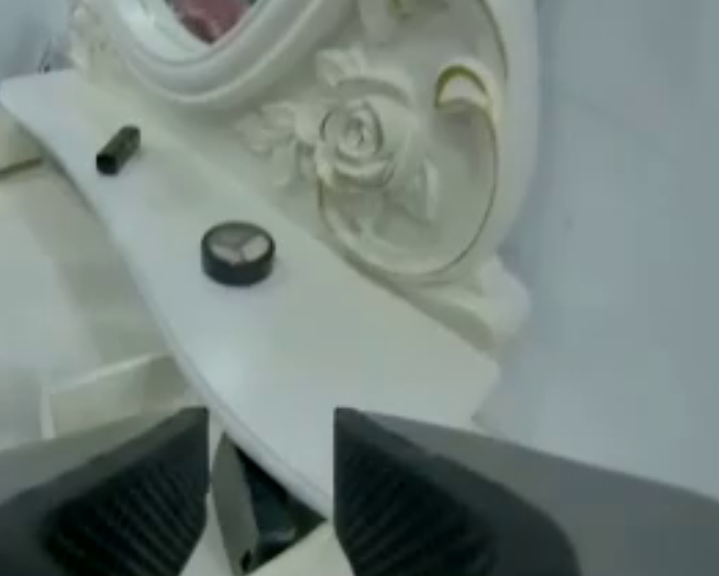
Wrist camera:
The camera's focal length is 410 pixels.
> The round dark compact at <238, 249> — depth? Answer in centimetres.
25.7 cm
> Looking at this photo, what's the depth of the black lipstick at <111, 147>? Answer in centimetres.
31.3 cm
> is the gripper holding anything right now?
no, nothing
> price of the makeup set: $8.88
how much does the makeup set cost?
the makeup set costs $8.88.
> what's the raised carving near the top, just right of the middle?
it's a carved rose with leaves around it.
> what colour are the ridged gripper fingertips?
black or very dark grey
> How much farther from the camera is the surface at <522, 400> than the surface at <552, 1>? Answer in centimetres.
11.0 cm
